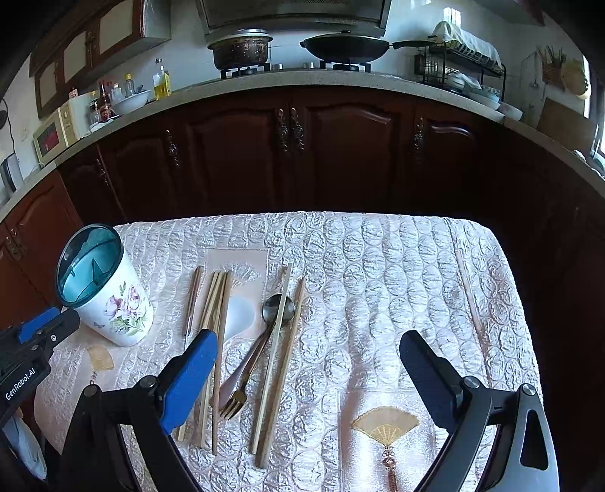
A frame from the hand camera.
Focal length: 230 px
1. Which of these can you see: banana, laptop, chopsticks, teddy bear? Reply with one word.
Chopsticks
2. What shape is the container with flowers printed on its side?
Roughly cylindrical
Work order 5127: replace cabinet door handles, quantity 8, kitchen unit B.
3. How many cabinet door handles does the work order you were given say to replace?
8 handles
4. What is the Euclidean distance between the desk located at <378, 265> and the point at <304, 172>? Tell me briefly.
Estimated: 55.1 centimetres.
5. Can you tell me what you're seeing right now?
I see a kitchen with dark wooden cabinets, and in front of me a table with a shiny pale cover holding chopsticks, spoons, a fork and a floral container, with gripper arms at the edges.
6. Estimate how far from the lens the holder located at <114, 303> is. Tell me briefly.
The holder located at <114, 303> sits about 20.1 centimetres away.
